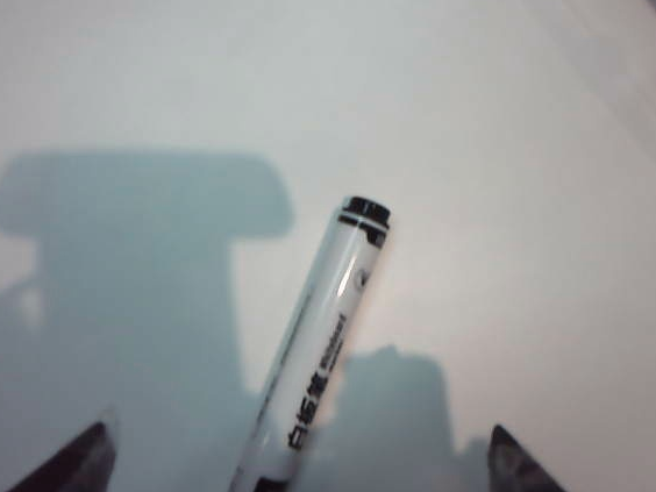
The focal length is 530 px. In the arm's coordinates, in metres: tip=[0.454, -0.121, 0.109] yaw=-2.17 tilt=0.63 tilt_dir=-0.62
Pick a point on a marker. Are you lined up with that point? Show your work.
Marker: pixel (316, 344)
Going straight down, the gripper lands at: (310, 395)
Error right in the image ≈ 0.002 m
Error up in the image ≈ 0.013 m
Image right, in the arm's axes = (cos(yaw), sin(yaw)) = (cos(-2.17), sin(-2.17)) = (-0.564, -0.826)
Image up, in the arm's axes = (-sin(yaw), cos(yaw)) = (0.826, -0.564)
Move = error right × image right + error up × image up = 0.002 × (-0.564, -0.826) + 0.013 × (0.826, -0.564) = (0.010, -0.009) m
New position = tip + move = (0.454, -0.121) + (0.010, -0.009) = (0.464, -0.130) m
Length of the move = √(0.010² + (-0.009)²) = 0.013 m
Lined up (within 0.02 m)? 0.013 < 0.02, so yes
